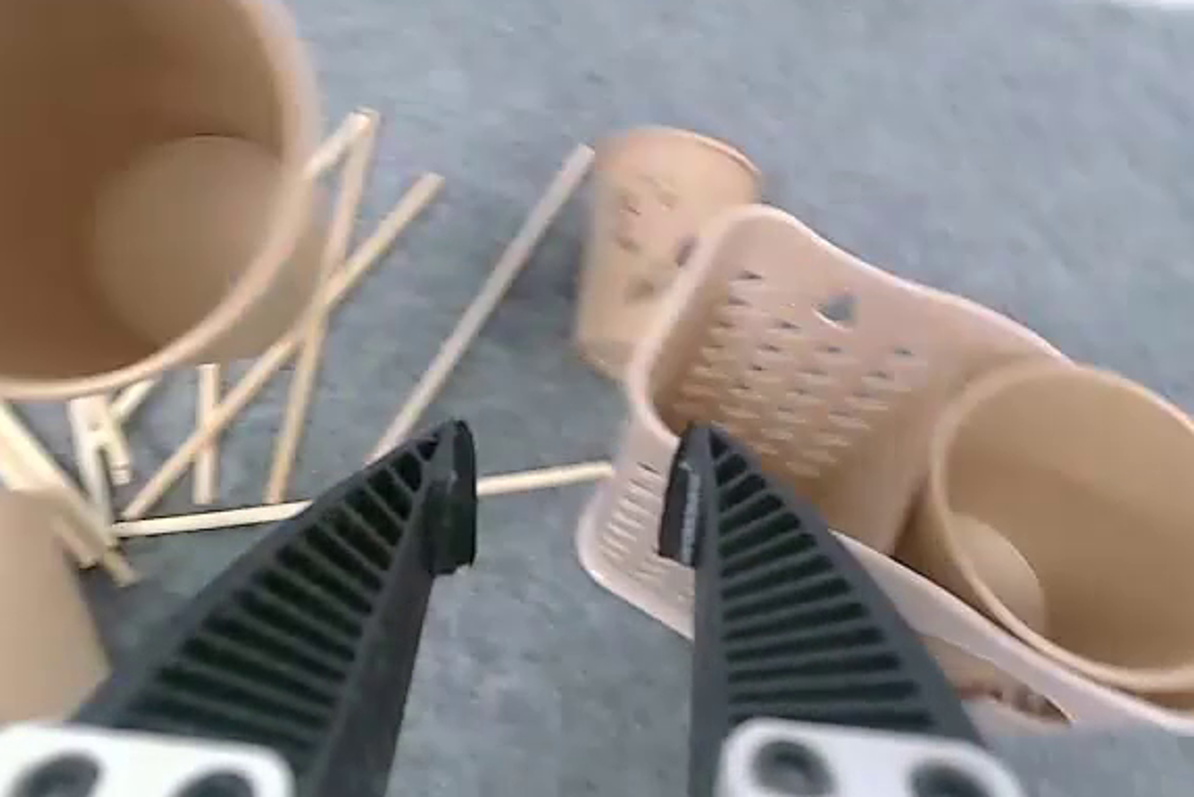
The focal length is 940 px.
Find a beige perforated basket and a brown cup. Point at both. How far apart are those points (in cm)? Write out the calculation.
Beige perforated basket: pixel (822, 356), depth ≈ 28.0 cm
Brown cup: pixel (86, 221), depth ≈ 20.7 cm
Offset across the image ≈ 18.6 cm
Depth offset = 28.0 - 20.7 = 7.3 cm
Distance = √(offset across the image² + depth offset²) = √(18.6² + 7.3²) = 20.0 cm
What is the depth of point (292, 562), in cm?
10.2
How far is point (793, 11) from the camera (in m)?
0.501
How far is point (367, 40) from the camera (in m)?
0.471
